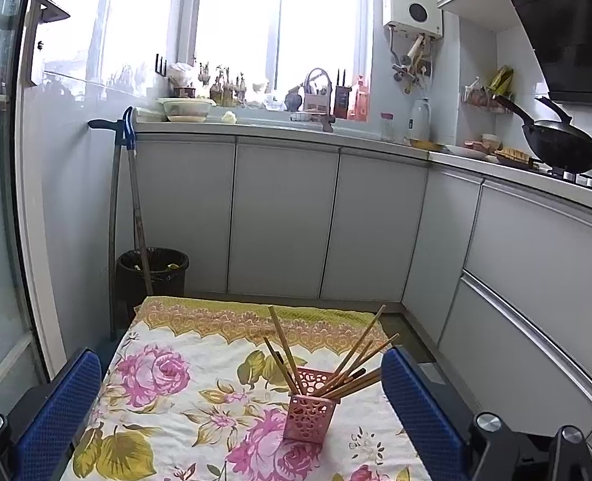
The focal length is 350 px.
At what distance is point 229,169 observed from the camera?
4.224 ft

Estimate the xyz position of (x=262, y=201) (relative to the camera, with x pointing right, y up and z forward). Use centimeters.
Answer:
(-13.1, 15.2, 134.3)

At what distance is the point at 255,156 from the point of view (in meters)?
1.29

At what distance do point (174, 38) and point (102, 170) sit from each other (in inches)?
44.94

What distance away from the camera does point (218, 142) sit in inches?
49.34

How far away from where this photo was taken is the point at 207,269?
1396 mm

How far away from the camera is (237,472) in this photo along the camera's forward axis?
0.41 meters

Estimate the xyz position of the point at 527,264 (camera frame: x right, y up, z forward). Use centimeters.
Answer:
(64.8, -5.6, 80.1)

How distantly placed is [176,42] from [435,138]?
1553 mm

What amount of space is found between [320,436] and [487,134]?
1.71m

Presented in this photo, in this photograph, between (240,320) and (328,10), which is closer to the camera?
(240,320)

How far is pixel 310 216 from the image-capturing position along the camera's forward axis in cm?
138.8

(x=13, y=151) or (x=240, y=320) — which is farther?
(x=240, y=320)

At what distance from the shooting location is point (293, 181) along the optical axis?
133.7cm

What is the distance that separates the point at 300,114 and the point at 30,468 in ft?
5.95

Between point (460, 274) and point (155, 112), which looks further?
point (155, 112)

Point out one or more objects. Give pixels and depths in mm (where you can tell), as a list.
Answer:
- black bin [158,273]
- pink holder [310,412]: 475 mm

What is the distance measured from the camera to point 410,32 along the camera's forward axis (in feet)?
5.42
